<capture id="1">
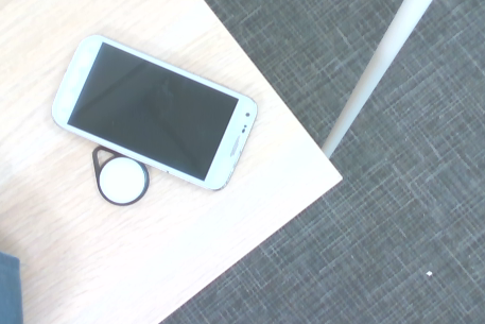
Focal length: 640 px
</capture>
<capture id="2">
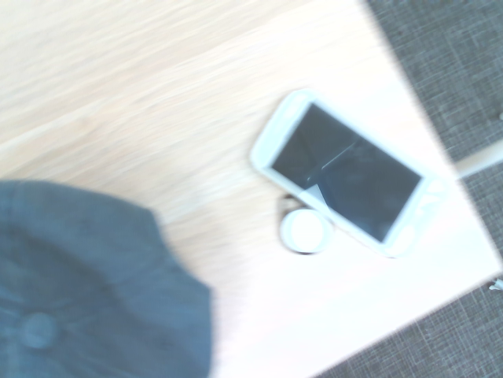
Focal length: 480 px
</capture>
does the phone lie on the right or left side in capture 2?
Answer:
right
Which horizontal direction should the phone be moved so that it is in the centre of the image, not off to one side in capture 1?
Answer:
right
